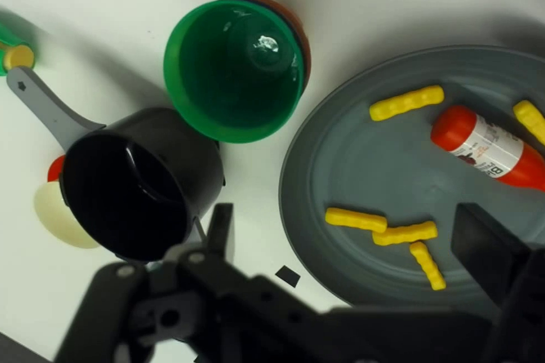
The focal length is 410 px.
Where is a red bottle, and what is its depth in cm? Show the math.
Pixel: (506, 155)
Endpoints: (494, 178), (518, 138)
Apparent size = √((518 − 494)² + (178 − 138)²) = 47 px
Actual size ≈ 3.2 cm
Distance = focal length × actual size / apparent size = 410 × 3.2 / 47 = 27.9 cm
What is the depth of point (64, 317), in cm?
54.4
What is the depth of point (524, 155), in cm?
28.2
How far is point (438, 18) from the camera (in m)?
0.286
